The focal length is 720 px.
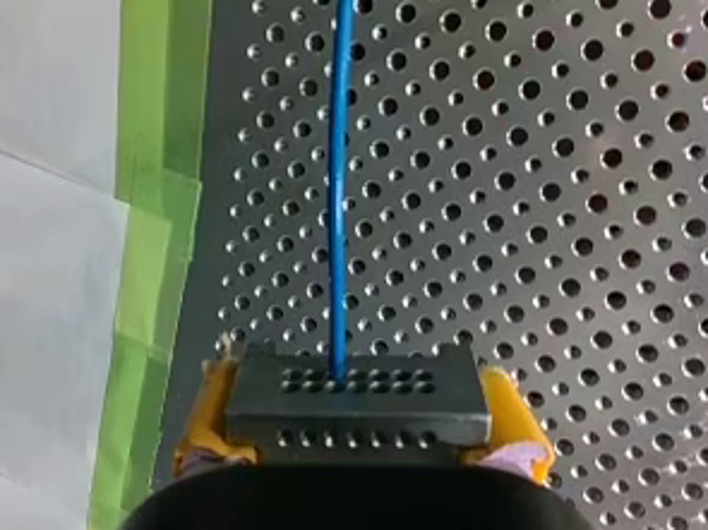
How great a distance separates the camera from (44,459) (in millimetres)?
488

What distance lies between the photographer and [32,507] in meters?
0.506

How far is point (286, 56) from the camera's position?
34.2 centimetres

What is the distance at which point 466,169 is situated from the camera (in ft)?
1.091

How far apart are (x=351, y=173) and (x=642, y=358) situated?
159mm

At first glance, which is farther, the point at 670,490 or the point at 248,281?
the point at 248,281

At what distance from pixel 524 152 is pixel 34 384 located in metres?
0.347

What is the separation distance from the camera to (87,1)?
369mm

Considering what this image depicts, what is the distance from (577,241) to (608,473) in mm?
117

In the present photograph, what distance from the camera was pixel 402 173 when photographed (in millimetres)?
345

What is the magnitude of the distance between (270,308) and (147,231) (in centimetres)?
8.1

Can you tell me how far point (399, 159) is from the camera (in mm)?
339

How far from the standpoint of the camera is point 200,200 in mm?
381

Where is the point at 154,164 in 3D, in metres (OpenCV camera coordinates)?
(-0.105, -0.053, 0.384)

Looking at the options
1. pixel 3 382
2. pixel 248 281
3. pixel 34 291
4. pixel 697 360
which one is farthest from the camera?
pixel 3 382

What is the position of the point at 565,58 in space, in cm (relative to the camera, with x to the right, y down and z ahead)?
(8.7, -8.5, 30.3)

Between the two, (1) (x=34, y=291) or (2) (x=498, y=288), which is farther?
(1) (x=34, y=291)

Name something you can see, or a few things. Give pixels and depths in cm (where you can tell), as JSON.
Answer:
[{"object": "dark perforated rectangular connector", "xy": [358, 416], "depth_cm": 10.9}, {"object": "blue cable", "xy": [339, 166]}]
